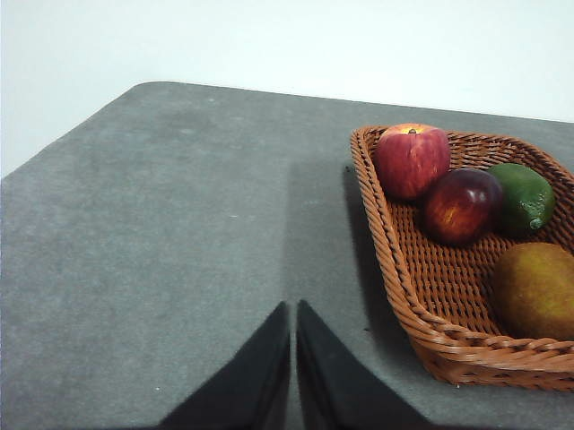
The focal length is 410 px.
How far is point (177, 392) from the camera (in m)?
0.220
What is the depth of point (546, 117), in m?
0.725
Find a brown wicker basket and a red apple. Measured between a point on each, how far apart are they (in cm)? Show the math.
Brown wicker basket: pixel (437, 286), depth ~ 30.0 cm
Red apple: pixel (411, 151), depth ~ 36.1 cm
Offset across the image ~ 10.9 cm
Depth offset = 36.1 - 30.0 = 6.1 cm
Distance = sqrt(offset across the image**2 + depth offset**2) = sqrt(10.9**2 + 6.1**2) = 12.5 cm
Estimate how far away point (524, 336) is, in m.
0.252
